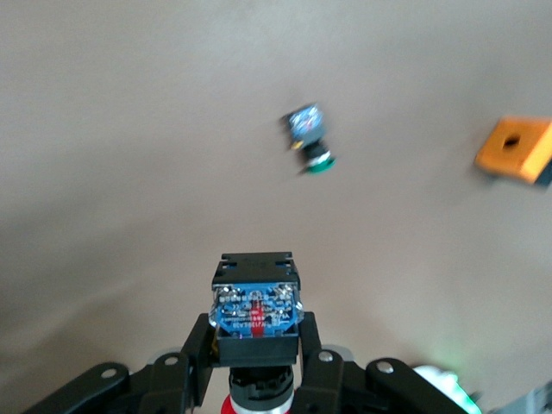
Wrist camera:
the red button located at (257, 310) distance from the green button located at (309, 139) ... 11.5 inches
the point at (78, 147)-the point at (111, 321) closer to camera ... The point at (78, 147)
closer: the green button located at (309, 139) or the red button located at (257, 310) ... The red button
